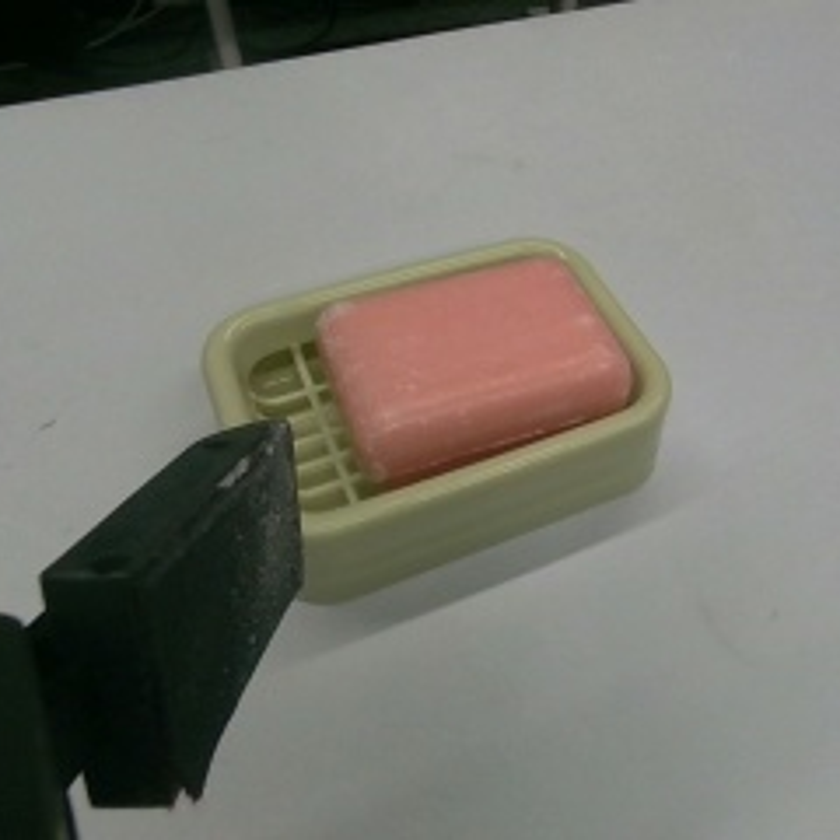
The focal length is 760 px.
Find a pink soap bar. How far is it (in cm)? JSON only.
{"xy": [474, 358], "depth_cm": 20.2}
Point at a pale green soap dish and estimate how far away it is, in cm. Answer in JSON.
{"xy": [379, 533], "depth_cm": 18.9}
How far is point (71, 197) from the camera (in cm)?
29.9
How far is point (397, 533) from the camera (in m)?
0.193
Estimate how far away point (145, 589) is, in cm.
6.3
